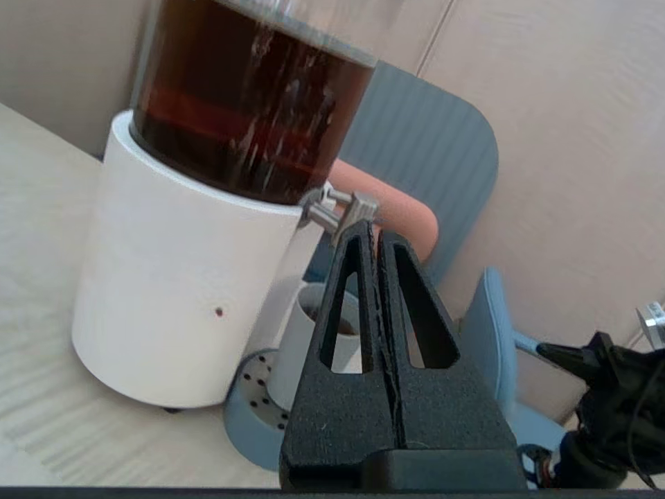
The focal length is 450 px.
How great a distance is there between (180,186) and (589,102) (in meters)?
1.128

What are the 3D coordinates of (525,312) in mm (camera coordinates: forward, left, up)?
(1340, -572, -186)

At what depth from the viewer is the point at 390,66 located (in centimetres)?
126.4

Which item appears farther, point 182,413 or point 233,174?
point 182,413

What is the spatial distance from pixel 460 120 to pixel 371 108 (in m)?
0.254

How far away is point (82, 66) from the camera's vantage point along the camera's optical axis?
1350 mm

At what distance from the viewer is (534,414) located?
138.4 centimetres

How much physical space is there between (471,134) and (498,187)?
0.538 ft

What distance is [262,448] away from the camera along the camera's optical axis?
422 millimetres

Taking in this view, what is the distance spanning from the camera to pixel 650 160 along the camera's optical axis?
1.112 m

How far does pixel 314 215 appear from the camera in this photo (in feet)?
1.300

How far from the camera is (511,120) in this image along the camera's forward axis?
1193mm

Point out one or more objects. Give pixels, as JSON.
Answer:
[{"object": "tap", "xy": [339, 211]}, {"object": "cup", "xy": [300, 346]}]

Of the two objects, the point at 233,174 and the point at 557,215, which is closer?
the point at 233,174

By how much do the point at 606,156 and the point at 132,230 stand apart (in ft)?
3.866

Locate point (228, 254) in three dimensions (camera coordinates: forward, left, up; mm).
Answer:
(364, 84, -4)

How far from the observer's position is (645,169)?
1124 millimetres

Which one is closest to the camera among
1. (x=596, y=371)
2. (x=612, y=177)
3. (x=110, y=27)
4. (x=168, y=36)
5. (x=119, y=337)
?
(x=168, y=36)
